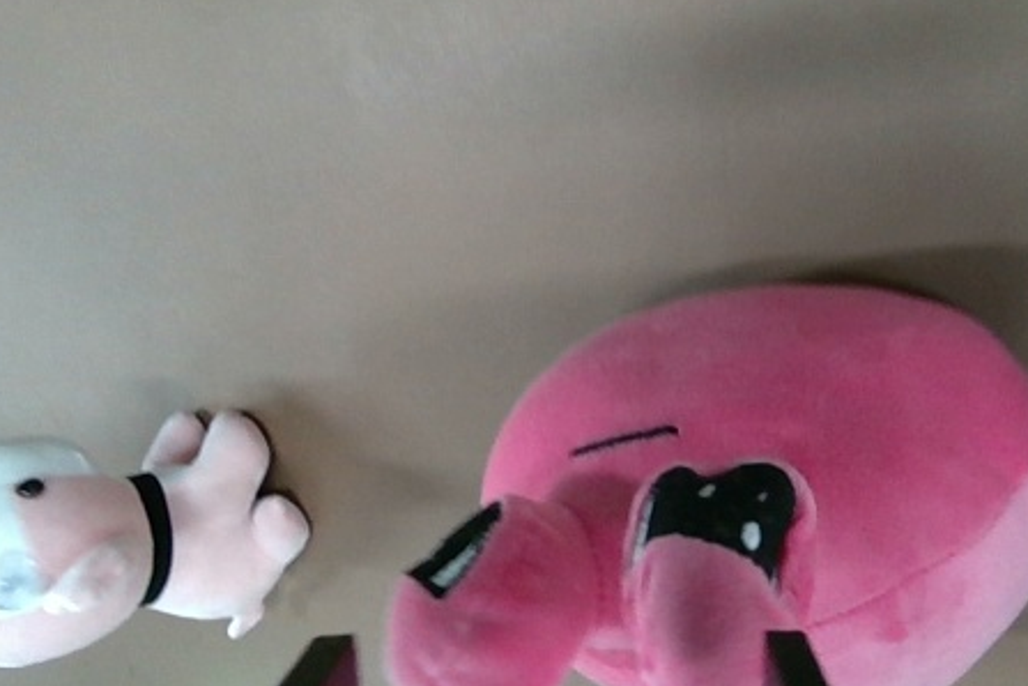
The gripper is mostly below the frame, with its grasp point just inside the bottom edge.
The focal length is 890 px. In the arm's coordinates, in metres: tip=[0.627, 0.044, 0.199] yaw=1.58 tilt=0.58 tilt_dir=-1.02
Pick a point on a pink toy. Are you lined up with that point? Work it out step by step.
Pink toy: at (826, 461)
Where the gripper would land: (638, 571)
Gap right in the image ≈ 0.024 m
Gap up in the image ≈ 0.004 m
Image right, in the arm's axes = (cos(yaw), sin(yaw)) = (cos(1.58), sin(1.58)) = (-0.009, 1.000)
Image up, in the arm's axes = (-sin(yaw), cos(yaw)) = (-1.000, -0.009)
Move = gap right * image right + gap up * image up = 0.024 * (-0.009, 1.000) + 0.004 * (-1.000, -0.009) = (-0.004, 0.024) m
Target = tip + move = (0.627, 0.044) + (-0.004, 0.024) = (0.623, 0.068) m
Length of the move = sqrt((-0.004)^2 + 0.024^2) = 0.024 m
Lined up (within 0.02 m)? 0.024 >= 0.02, so no
